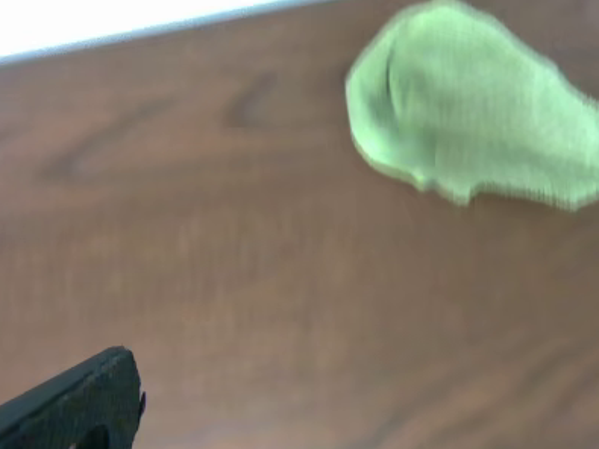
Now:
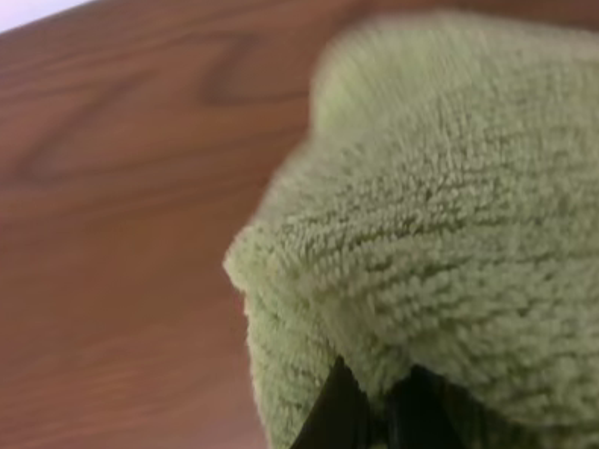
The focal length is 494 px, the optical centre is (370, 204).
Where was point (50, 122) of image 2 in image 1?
[84, 130]
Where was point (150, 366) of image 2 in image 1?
[175, 342]
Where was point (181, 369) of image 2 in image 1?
[204, 344]
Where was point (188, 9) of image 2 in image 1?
[217, 48]
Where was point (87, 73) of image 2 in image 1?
[121, 92]
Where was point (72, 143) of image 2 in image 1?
[105, 149]
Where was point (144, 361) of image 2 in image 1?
[170, 338]
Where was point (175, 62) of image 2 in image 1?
[204, 90]
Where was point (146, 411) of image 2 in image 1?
[170, 381]
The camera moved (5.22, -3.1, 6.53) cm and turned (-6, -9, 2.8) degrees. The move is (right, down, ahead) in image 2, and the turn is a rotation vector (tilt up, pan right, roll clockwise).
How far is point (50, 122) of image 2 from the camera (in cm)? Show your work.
Same point in image 1: (84, 130)
Lens distortion: small
With the camera's turn undone = (84, 130) rotated by (6, 9, -2.8) degrees = (171, 95)
Shift in x = 171 - 50 = 121 px
Pixels from centre = 171 - 370 = -199 px
Depth = (focal length × move right - pixels from centre × move ahead) / shift = (494 × 5.22 - (-199) × 6.53) / 121 = (2578.68 - (-1299.47)) / 121 = 3878.15 / 121 = 32.1 cm
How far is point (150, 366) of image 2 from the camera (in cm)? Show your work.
Same point in image 1: (175, 342)
Lens distortion: small
With the camera's turn undone = (175, 342) rotated by (6, 9, -2.8) degrees = (269, 289)
Shift in x = 269 - 150 = 119 px
Pixels from centre = 269 - 370 = -101 px
Depth = (focal length × move right - pixels from centre × move ahead) / shift = (494 × 5.22 - (-101) × 6.53) / 119 = (2578.68 - (-659.53)) / 119 = 3238.21 / 119 = 27.2 cm
